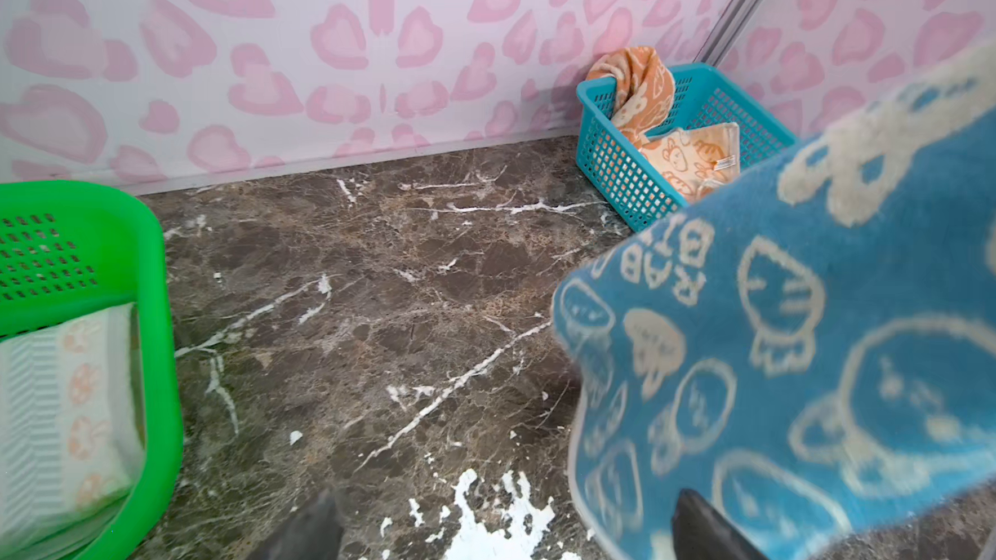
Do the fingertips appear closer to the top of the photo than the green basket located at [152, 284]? no
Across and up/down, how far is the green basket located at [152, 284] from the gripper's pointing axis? 23.3 cm to the left / 2.2 cm down
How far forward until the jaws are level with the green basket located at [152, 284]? about 17.3 cm
